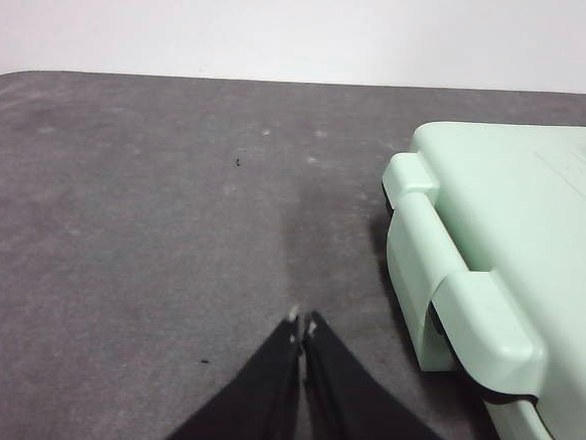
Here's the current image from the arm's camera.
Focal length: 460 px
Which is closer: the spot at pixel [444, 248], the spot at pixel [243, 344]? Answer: spot at pixel [444, 248]
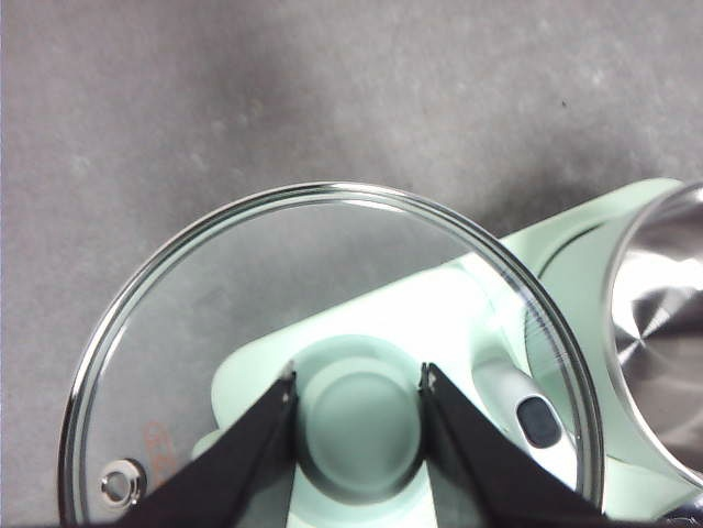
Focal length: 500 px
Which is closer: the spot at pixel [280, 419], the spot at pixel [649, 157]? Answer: spot at pixel [280, 419]
